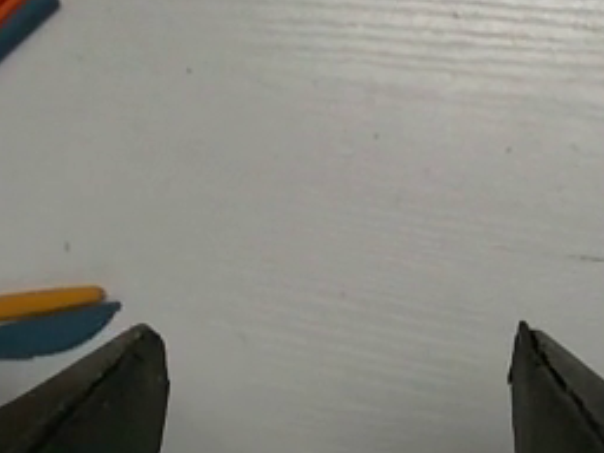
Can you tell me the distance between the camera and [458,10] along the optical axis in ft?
0.91

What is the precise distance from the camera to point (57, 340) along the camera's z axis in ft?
1.04

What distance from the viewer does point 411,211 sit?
283mm

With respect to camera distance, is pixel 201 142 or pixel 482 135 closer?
pixel 482 135

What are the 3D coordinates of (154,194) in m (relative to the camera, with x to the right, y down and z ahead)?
(-0.047, -0.010, 0.307)

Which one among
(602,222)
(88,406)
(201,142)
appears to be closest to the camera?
(88,406)

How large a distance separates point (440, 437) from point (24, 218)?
157 mm

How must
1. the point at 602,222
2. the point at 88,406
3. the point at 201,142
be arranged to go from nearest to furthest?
the point at 88,406, the point at 602,222, the point at 201,142

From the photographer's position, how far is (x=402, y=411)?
0.934 ft

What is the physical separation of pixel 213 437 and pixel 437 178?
0.11 metres

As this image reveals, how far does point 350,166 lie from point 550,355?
167mm

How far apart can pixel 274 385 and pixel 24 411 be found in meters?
0.19

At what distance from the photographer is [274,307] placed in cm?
29.6

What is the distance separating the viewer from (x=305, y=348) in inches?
11.55

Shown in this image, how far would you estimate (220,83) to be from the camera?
300mm

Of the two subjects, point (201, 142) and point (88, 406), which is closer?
point (88, 406)

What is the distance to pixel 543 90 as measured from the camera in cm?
27.0

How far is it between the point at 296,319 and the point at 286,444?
4.0 centimetres

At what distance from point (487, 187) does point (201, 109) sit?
9.5cm

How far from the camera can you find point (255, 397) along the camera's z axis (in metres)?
0.30

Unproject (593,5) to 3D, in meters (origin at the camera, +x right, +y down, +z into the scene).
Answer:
(0.086, -0.065, 0.266)

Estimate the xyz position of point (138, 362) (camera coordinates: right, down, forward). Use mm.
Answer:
(-23, 19, 132)

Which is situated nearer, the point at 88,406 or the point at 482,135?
the point at 88,406
